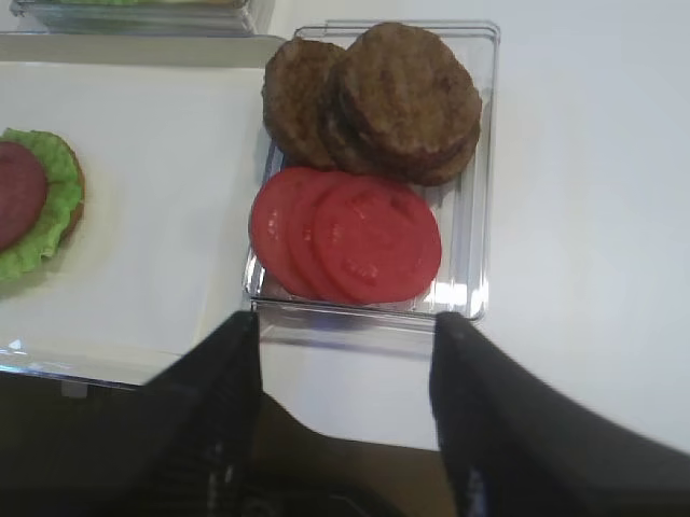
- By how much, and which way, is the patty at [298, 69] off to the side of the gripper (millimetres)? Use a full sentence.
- Seen from the wrist camera, the patty at [298, 69] is offset from the fingertips by 29 mm left.
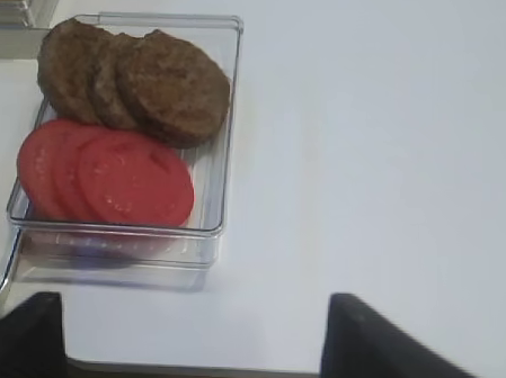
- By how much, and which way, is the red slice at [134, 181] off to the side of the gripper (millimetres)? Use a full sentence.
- Seen from the wrist camera, the red slice at [134, 181] is offset from the fingertips by 40 mm left.
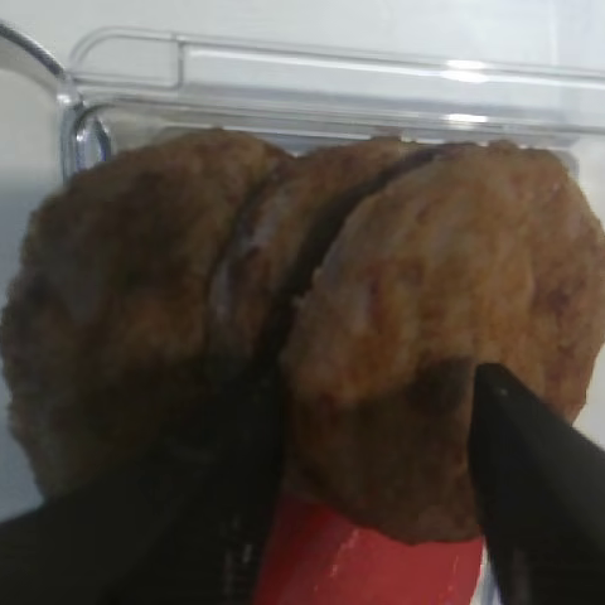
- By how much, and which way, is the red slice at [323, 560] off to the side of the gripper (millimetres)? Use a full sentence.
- Seen from the wrist camera, the red slice at [323, 560] is offset from the fingertips by 14 mm left.
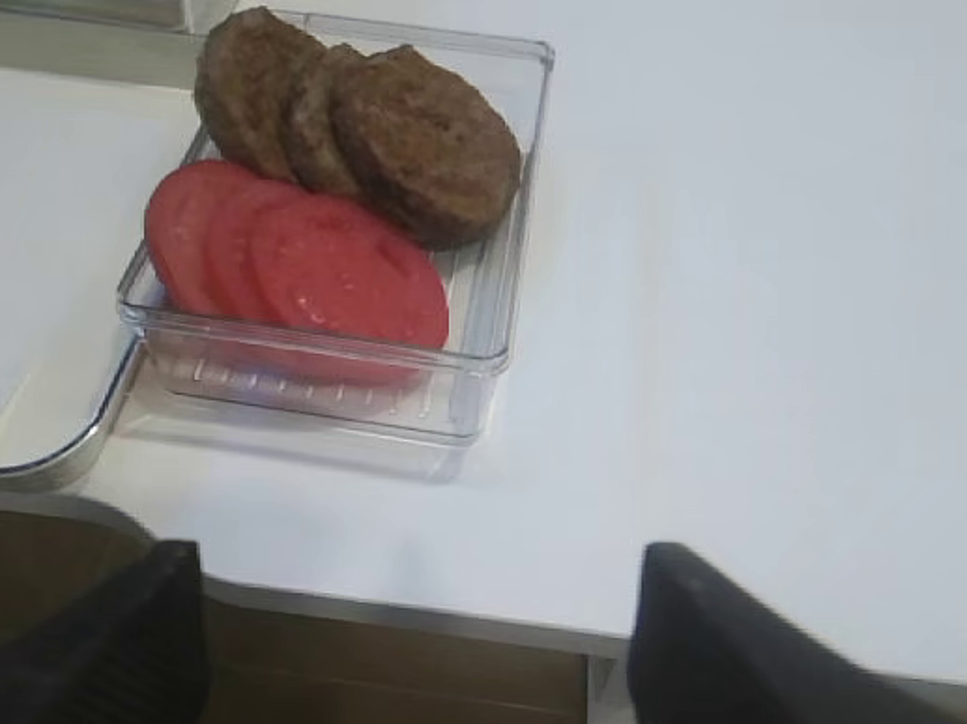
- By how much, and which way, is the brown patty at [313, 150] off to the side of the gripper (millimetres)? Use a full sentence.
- Seen from the wrist camera, the brown patty at [313, 150] is offset from the fingertips by 41 mm left.
